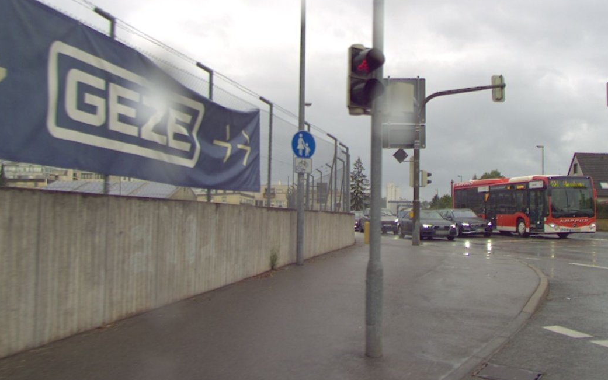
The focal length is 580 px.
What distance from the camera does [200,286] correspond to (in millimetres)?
8180

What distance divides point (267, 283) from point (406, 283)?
224cm

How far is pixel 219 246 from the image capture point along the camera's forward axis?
8.78m

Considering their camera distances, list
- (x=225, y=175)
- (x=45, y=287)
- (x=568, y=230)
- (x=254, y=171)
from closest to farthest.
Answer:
(x=45, y=287), (x=225, y=175), (x=254, y=171), (x=568, y=230)

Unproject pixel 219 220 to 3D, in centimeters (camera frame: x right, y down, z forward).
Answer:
(-128, 46, 878)

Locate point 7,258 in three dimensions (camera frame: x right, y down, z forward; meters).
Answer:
(-2.52, 0.56, 4.90)

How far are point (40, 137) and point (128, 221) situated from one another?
146 centimetres

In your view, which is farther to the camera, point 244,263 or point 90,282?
point 244,263

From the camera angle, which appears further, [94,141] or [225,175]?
[225,175]

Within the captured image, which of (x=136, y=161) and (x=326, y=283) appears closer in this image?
(x=136, y=161)

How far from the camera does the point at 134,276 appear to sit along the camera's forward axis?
21.9ft

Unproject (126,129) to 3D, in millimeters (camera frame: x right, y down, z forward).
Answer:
(-2079, -682, 6760)

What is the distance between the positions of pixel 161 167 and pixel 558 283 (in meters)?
7.25

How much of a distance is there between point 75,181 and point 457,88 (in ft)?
61.3

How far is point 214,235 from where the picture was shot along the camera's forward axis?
28.2 feet

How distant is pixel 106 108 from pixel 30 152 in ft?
4.02

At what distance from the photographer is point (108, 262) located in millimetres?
6293

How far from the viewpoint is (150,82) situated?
7226 mm

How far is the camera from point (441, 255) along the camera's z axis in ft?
46.3

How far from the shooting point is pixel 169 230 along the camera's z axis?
24.3 feet

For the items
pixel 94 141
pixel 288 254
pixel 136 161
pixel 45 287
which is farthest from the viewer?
pixel 288 254

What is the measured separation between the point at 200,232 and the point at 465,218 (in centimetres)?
2460

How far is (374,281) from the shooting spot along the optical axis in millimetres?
9632
